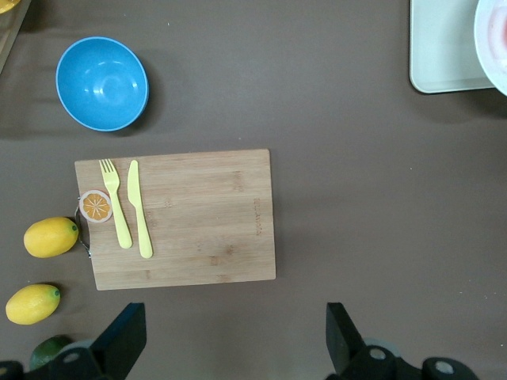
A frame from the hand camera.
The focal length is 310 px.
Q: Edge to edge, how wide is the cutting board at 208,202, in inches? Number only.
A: 12.8
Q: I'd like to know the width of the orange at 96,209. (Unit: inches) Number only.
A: 2.2
